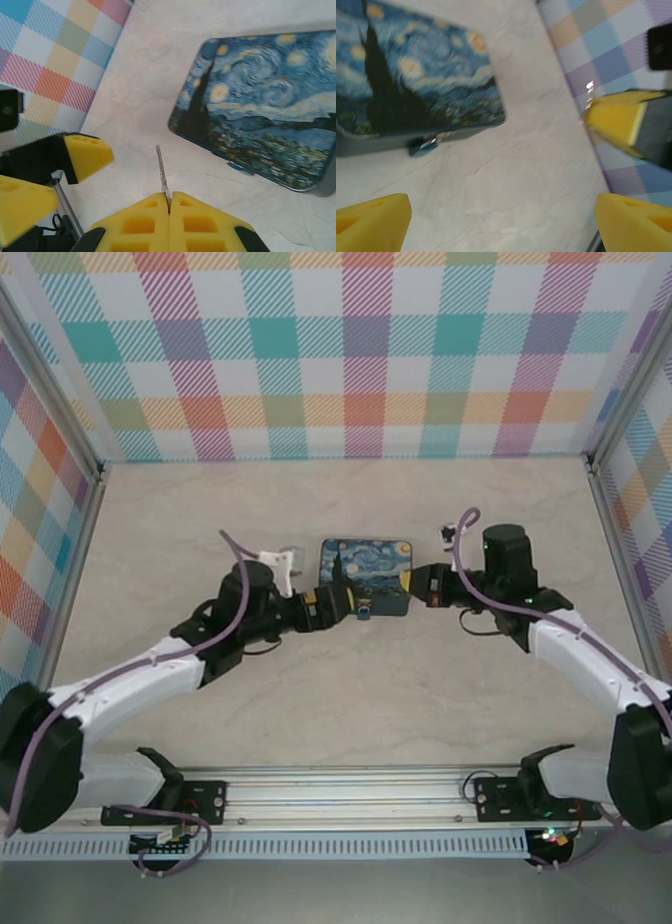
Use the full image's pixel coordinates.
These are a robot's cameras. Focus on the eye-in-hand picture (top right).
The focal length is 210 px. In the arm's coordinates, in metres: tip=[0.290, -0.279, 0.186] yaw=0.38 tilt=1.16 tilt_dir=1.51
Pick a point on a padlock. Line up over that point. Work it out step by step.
Padlock: at (428, 144)
Where the gripper would land: (380, 226)
Gap right in the image ~ 0.016 m
Gap up in the image ~ 0.078 m
Image right, in the arm's axes = (cos(yaw), sin(yaw)) = (cos(0.38), sin(0.38)) = (0.929, 0.371)
Image up, in the arm's axes = (-sin(yaw), cos(yaw)) = (-0.371, 0.929)
Move = gap right * image right + gap up * image up = 0.016 * (0.929, 0.371) + 0.078 * (-0.371, 0.929) = (-0.014, 0.078) m
New position = tip + move = (0.290, -0.279) + (-0.014, 0.078) = (0.276, -0.201) m
Distance to move = sqrt((-0.014)**2 + 0.078**2) = 0.079 m
Lined up before moving (within 0.02 m)? 0.079 >= 0.02, so no
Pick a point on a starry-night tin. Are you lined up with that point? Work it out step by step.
Starry-night tin: at (415, 79)
Where the gripper would land: (380, 226)
Gap right in the image ~ -0.026 m (measured in the arm's xy plane; from this camera angle, the point appears right of the landing spot)
Gap up in the image ~ 0.115 m
Image right, in the arm's axes = (cos(yaw), sin(yaw)) = (cos(0.38), sin(0.38)) = (0.929, 0.371)
Image up, in the arm's axes = (-sin(yaw), cos(yaw)) = (-0.371, 0.929)
Move = gap right * image right + gap up * image up = -0.026 * (0.929, 0.371) + 0.115 * (-0.371, 0.929) = (-0.067, 0.097) m
New position = tip + move = (0.290, -0.279) + (-0.067, 0.097) = (0.223, -0.182) m
Distance to move = sqrt((-0.067)**2 + 0.097**2) = 0.118 m
Lined up (within 0.02 m)? 0.118 >= 0.02, so no
